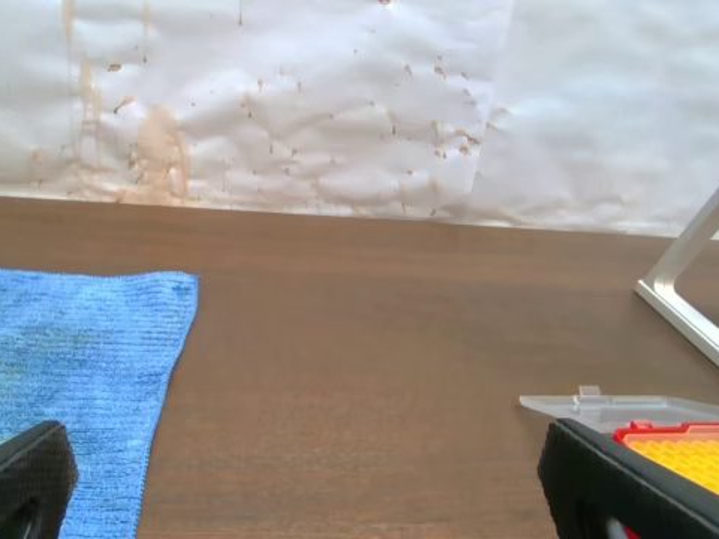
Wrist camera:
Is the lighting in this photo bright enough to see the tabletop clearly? Yes, it's well lit
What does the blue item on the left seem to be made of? Woven or knitted fabric
Horizontal alignment with the orange tip box at (710, 448) requires moving which way, left or right? right
What is the distance between the camera and the orange tip box at (710, 448)? No need to be exact. 263 mm
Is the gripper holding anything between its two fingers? No, the space between the fingers is empty.
